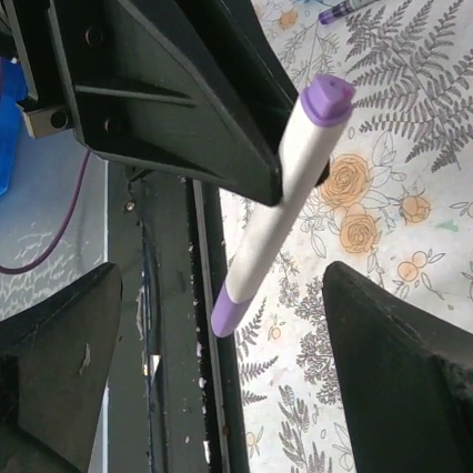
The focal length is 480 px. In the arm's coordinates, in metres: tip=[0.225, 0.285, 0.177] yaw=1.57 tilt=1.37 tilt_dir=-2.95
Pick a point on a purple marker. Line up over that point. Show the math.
Purple marker: at (319, 117)
Spot straight below the gripper: (247, 279)
Gap right in the picture ~ 0.053 m
Gap up in the picture ~ 0.019 m
Picture right, in the arm's axes = (cos(yaw), sin(yaw)) = (cos(1.57), sin(1.57)) = (0.001, 1.000)
Picture up, in the arm's axes = (-sin(yaw), cos(yaw)) = (-1.000, 0.001)
Move = gap right * picture right + gap up * picture up = 0.053 * (0.001, 1.000) + 0.019 * (-1.000, 0.001) = (-0.019, 0.053) m
Goal = tip + move = (0.225, 0.285) + (-0.019, 0.053) = (0.206, 0.338) m
Distance to move = sqrt((-0.019)**2 + 0.053**2) = 0.056 m
Lined up before moving (within 0.02 m)? 0.056 >= 0.02, so no
